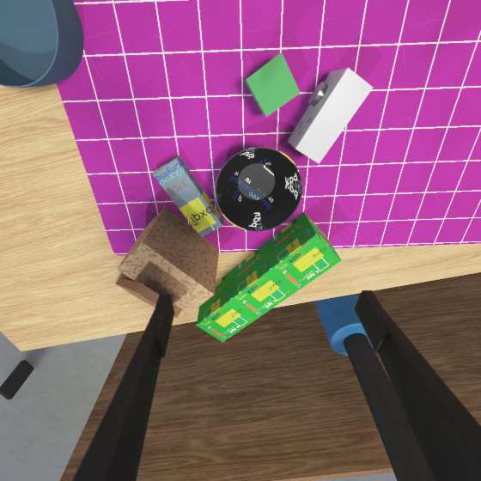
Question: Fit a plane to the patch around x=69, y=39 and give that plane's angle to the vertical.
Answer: Roughly 4 deg

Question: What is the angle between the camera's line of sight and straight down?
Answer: Roughly 30 deg

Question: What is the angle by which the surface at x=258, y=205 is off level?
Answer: Roughly 57 deg

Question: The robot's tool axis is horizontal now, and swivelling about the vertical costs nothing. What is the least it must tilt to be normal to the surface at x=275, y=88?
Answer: Roughly 90 deg

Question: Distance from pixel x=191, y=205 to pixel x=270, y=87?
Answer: Roughly 16 centimetres

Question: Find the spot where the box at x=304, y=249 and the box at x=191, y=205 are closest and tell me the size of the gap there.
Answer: Roughly 7 centimetres

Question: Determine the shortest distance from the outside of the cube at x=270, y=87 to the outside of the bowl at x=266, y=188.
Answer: Roughly 3 centimetres

